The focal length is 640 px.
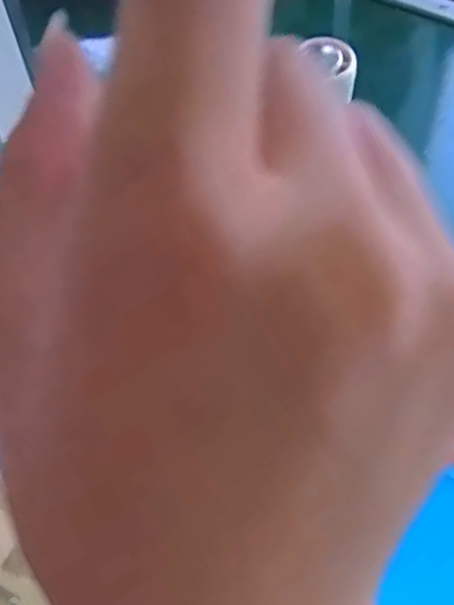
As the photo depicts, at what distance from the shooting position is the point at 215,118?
0.075 metres

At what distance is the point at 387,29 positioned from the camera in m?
0.917

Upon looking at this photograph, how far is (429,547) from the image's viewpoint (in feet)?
1.152

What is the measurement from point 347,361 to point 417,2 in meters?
0.748

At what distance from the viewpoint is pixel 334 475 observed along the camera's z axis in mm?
87

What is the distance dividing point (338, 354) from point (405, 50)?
38.40 inches

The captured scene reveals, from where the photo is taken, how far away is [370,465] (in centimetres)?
9.1

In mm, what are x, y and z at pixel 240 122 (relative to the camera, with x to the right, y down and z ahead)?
(2, -21, 77)

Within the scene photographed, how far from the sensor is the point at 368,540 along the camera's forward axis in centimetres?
9.9

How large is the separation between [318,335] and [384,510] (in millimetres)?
40

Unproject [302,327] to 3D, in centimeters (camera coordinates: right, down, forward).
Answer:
(0.9, 0.3, 7.4)

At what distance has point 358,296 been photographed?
0.242 feet

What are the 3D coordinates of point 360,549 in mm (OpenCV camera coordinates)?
(21, 39, 98)

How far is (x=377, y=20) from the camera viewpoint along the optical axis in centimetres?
90.5

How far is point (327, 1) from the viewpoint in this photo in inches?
29.79
